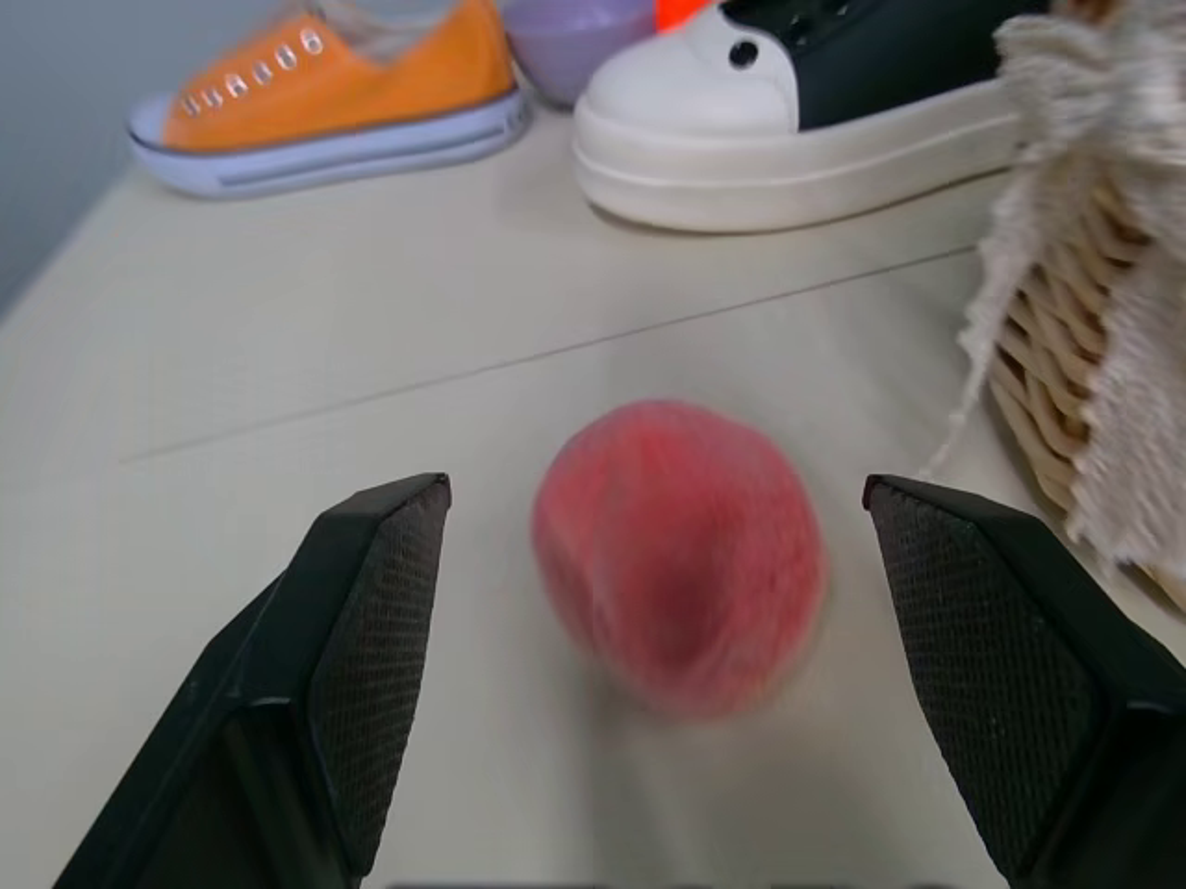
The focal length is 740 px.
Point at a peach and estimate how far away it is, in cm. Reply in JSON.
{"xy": [679, 578], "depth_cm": 13.5}
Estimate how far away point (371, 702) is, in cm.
7.1
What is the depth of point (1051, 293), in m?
0.15
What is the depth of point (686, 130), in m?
0.28
